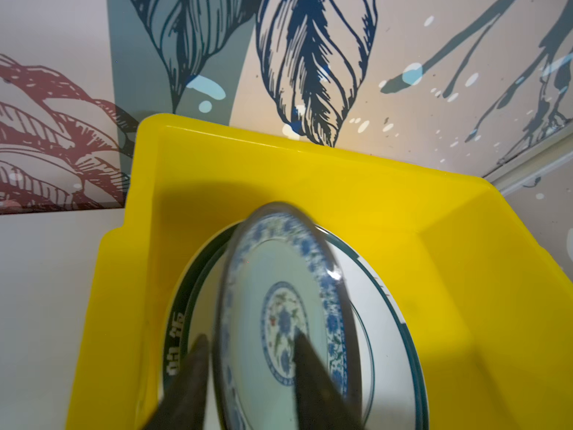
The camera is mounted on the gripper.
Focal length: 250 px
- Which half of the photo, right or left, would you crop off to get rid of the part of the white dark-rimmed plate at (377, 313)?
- right
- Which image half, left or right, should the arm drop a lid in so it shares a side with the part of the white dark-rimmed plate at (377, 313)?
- right
